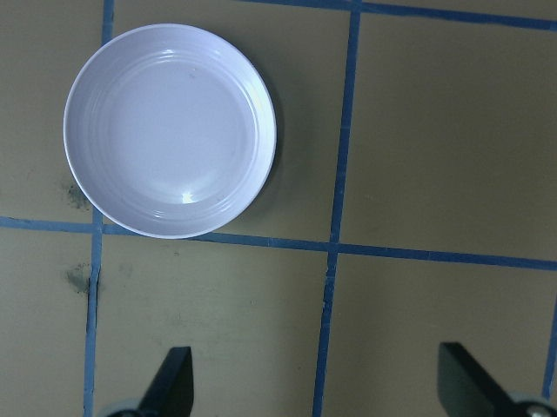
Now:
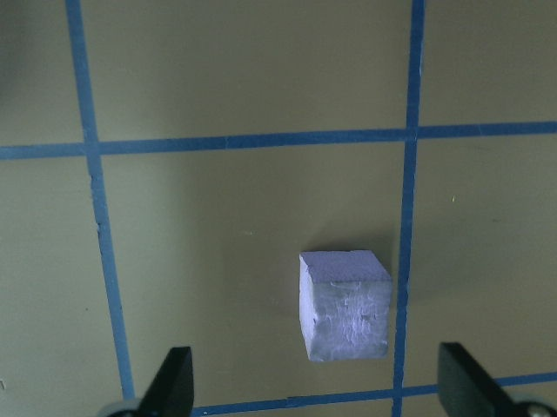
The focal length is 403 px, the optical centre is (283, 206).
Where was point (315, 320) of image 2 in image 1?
hidden
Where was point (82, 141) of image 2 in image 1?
[328, 241]
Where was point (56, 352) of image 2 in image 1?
[266, 400]
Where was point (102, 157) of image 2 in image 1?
[338, 254]
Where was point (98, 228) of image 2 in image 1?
[324, 305]
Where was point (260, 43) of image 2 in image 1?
[464, 190]
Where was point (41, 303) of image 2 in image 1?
[266, 358]
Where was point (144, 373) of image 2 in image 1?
out of view
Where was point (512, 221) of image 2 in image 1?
out of view
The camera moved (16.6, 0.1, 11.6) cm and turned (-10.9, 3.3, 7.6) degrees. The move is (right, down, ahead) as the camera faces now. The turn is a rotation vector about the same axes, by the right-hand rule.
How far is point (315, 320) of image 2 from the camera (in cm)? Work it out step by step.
Match in image 1: hidden, so can't triangulate
Depth ≈ 27.4 cm
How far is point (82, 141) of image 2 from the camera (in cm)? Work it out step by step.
Match in image 1: (328, 241)
Lens distortion: small
Corrected for the turn = (328, 241) rotated by (10.9, -3.3, -7.6) degrees = (304, 160)
Disparity in x = 304 - 82 = 222 px
Pixels from centre = 304 - 283 = 21 px
Depth = (focal length × move right - pixels from centre × move ahead) / disparity = (403 × 16.6 - 21 × 11.6) / 222 = (6689.8 - 243.6) / 222 = 6446.2 / 222 = 29.0 cm
